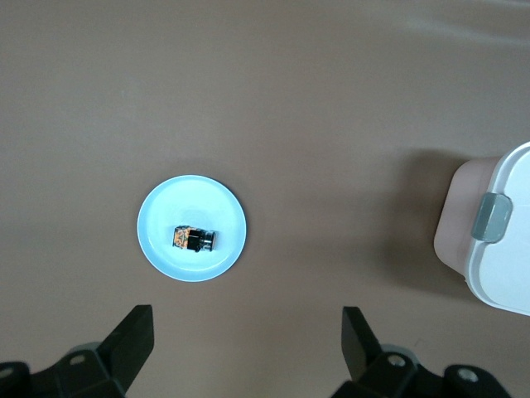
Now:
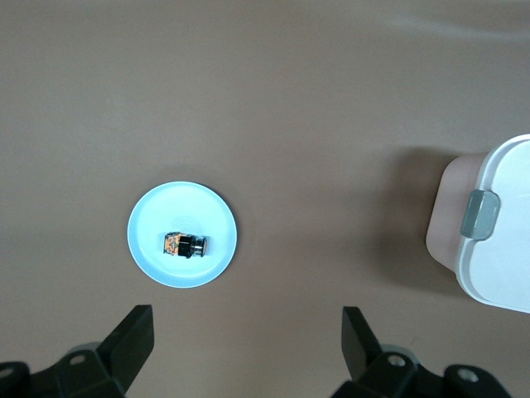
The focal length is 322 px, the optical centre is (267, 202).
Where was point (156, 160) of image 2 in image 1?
[168, 153]
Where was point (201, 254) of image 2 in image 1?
[210, 248]
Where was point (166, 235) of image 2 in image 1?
[176, 229]
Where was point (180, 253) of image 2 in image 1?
[189, 246]
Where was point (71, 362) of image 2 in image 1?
on the gripper
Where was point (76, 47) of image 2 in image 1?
[93, 38]
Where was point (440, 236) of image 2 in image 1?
[449, 239]
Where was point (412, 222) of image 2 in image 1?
[421, 224]
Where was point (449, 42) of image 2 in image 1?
[464, 46]
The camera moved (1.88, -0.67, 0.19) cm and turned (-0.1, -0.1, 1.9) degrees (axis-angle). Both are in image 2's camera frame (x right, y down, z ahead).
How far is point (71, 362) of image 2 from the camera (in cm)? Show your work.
Match in image 1: it moves with the camera, so can't triangulate
Depth ≈ 10.2 cm
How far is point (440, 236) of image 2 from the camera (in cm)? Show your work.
Match in image 1: (449, 239)
Lens distortion: small
Without the rotation = (449, 239) rotated by (0.1, 0.1, -1.9) degrees = (451, 232)
Parallax in x = 451 − 440 = 11 px
Pixels from centre = 451 − 267 = 184 px
Depth = (focal length × move right − pixels from centre × move ahead) ÷ parallax = (322 × 1.88 − 184 × 0.19) ÷ 11 = (605.36 − 34.96) ÷ 11 = 570.4 ÷ 11 = 51.9 cm
